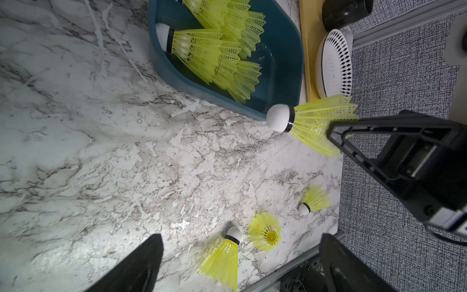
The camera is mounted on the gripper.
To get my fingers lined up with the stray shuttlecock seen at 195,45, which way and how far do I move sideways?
2.0 inches left

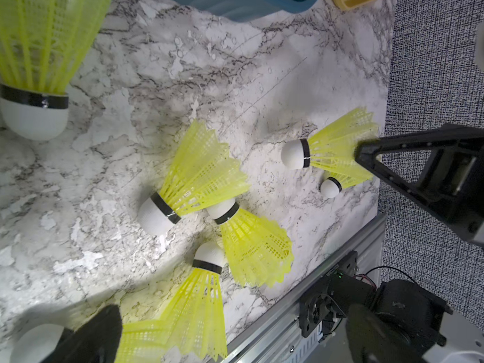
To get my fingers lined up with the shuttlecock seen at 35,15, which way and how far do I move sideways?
3.0 inches left

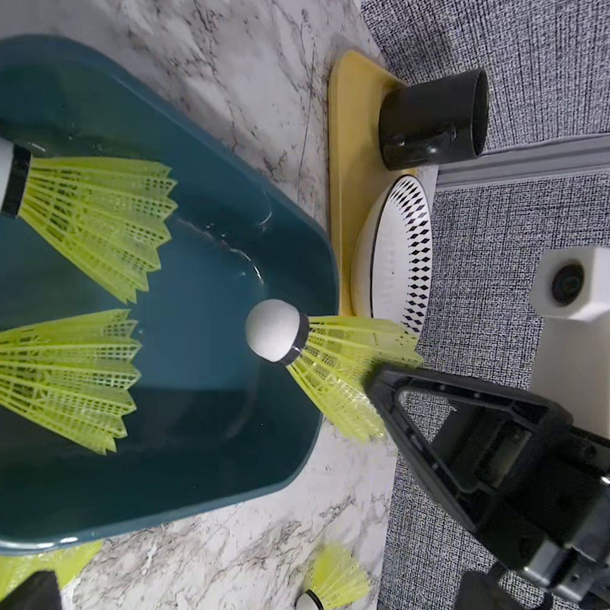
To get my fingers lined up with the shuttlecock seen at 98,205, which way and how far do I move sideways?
2.4 inches left

